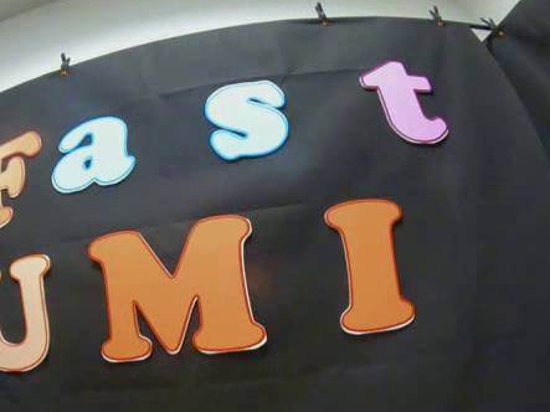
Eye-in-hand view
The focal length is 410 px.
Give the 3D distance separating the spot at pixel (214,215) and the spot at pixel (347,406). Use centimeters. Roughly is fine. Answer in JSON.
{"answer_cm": 51}
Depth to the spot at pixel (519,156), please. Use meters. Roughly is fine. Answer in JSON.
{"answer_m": 0.86}
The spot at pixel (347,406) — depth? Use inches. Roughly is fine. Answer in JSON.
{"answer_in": 26}
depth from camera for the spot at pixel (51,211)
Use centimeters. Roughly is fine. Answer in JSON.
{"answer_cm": 82}
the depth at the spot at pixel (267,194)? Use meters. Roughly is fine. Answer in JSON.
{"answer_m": 0.82}
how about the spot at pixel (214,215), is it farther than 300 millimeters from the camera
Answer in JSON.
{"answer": true}
